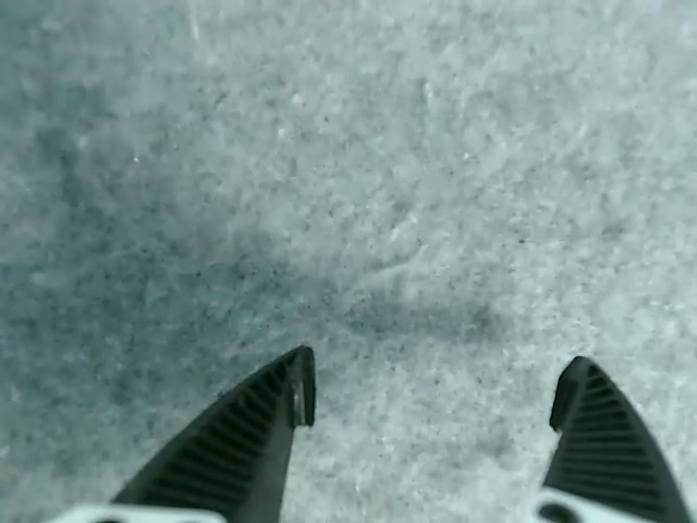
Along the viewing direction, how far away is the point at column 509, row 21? ~0.147 metres.
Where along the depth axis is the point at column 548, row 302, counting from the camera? ~0.143 metres.
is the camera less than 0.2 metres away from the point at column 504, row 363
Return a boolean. True
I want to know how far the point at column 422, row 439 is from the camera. ~0.139 metres.
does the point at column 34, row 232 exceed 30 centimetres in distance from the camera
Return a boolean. False
